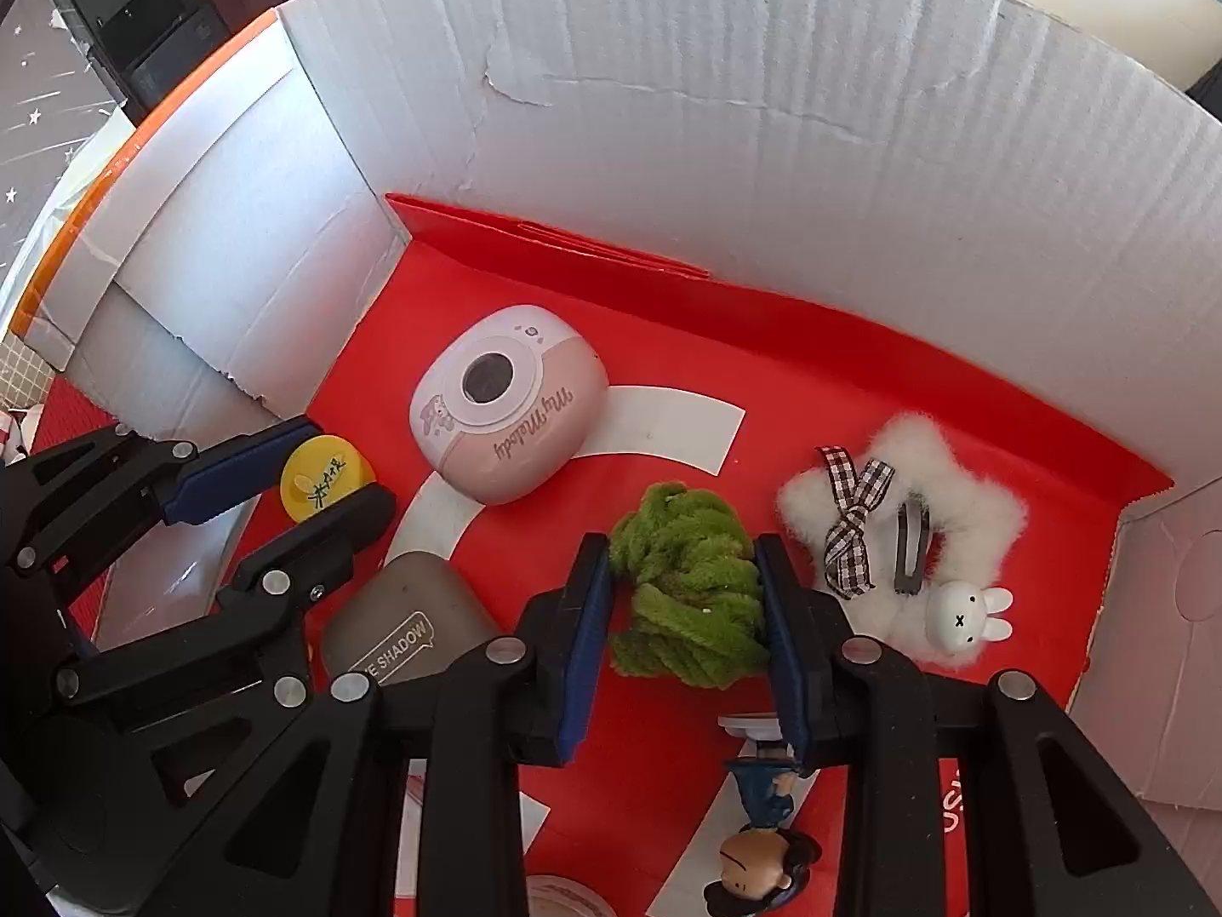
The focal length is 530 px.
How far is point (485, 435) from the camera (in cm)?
11.5
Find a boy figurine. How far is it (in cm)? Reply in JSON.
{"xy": [762, 836], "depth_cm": 8.4}
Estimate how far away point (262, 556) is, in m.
0.089
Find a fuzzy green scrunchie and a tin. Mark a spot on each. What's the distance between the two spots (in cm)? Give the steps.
Fuzzy green scrunchie: at (690, 585), depth ≈ 10.0 cm
Tin: at (326, 477), depth ≈ 12.4 cm
Offset in the image plane ≈ 10.3 cm
Depth offset = 12.4 - 10.0 = 2.4 cm
Distance = sqrt(offset in the image plane^2 + depth offset^2) = sqrt(10.3^2 + 2.4^2) = 10.6 cm
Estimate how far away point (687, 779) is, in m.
0.104
